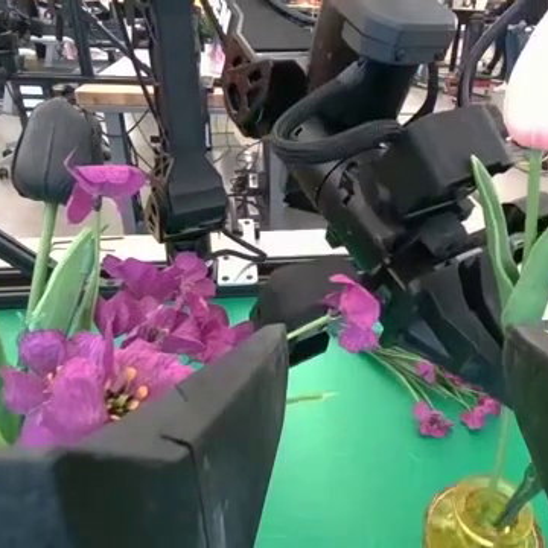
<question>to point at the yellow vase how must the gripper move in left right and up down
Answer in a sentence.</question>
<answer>Translate 60 mm right and 172 mm down.</answer>
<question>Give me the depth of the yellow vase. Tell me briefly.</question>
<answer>Around 285 mm.</answer>
